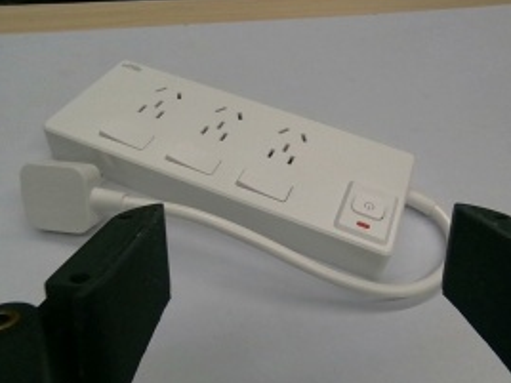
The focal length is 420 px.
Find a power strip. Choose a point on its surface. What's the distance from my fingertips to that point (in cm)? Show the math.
Where the fingertips would meet: at (317, 234), depth: about 11.2 cm
Power strip: at (227, 157), depth: about 24.4 cm
Forward = object depth - fingertip depth = 24.4 - 11.2 = 13.2 cm
Right of the fingertips: about -4.1 cm
Down from the fingertips: about -4.3 cm
Straight-line distance = sqrt(forward^2 + right^2 + down^2) = sqrt(13.2^2 + (-4.1)^2 + (-4.3)^2) = 14.5 cm
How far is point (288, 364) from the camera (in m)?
0.196
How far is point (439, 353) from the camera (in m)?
0.209
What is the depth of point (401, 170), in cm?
25.4
